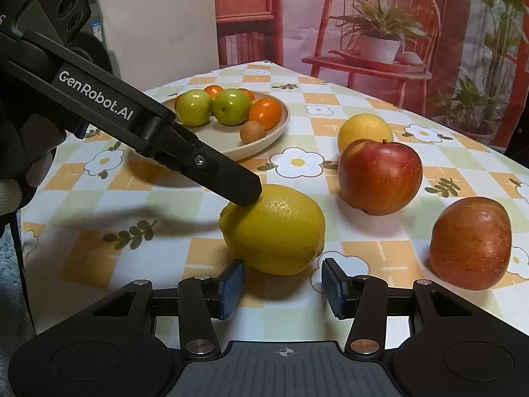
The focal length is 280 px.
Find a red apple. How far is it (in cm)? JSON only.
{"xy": [380, 176], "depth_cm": 18.5}
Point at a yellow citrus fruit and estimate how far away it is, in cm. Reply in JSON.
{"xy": [278, 234], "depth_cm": 12.8}
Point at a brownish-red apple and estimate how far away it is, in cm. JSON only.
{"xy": [471, 237], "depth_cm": 13.5}
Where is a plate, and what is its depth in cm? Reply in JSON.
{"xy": [224, 139], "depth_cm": 30.6}
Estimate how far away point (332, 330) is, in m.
0.15
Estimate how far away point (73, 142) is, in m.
0.33
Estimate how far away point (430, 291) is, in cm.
7.9
